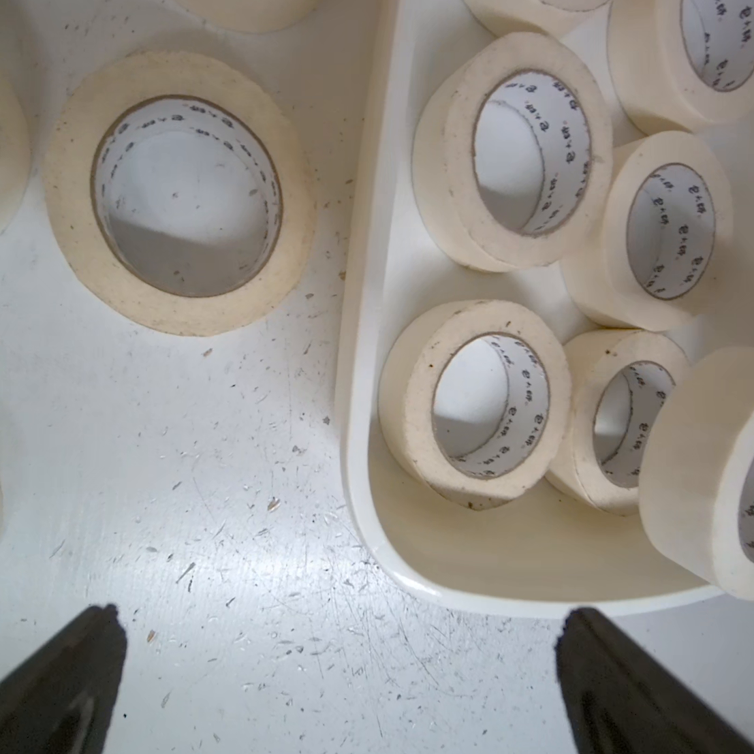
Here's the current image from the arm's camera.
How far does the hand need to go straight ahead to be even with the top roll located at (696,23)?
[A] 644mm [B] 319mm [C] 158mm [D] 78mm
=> B
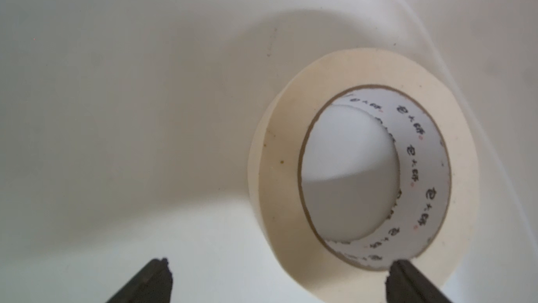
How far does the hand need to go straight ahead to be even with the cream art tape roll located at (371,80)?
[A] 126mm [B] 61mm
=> B
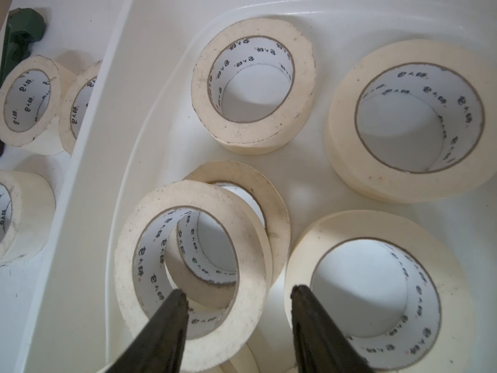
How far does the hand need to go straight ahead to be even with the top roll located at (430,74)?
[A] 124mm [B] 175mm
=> A
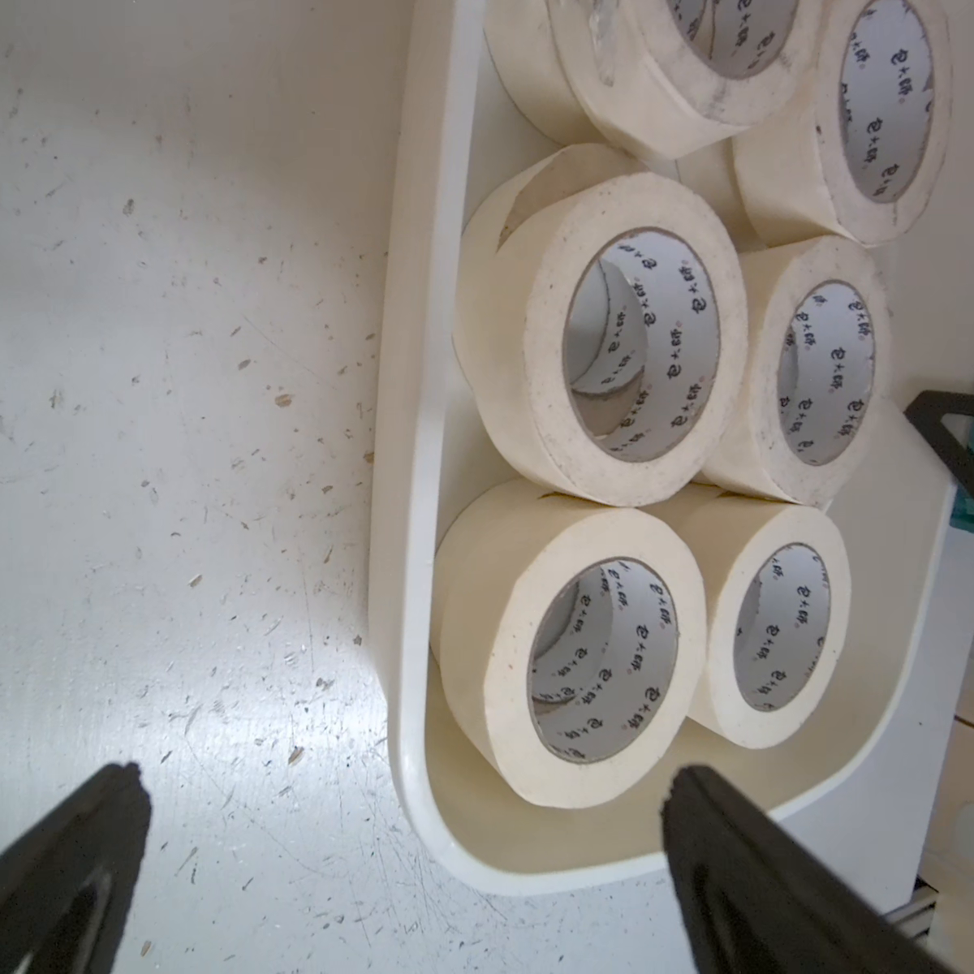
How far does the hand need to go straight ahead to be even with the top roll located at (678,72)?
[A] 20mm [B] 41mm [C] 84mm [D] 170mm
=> D
